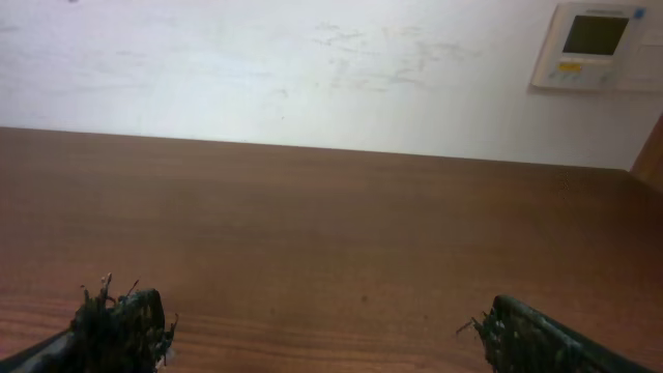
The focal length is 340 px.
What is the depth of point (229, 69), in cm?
56.5
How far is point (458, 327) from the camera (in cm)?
29.7
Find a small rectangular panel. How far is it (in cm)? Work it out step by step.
Location: (593, 45)
Endpoints: (544, 43), (632, 49)
Span in pixels = √((632 - 544)² + (49 - 43)²) = 88 px
Physical span ≈ 13.4 cm
Distance from the camera = focal length · physical span / span in pixels = 340 · 13.4 / 88 = 51.8 cm
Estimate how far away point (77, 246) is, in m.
0.357
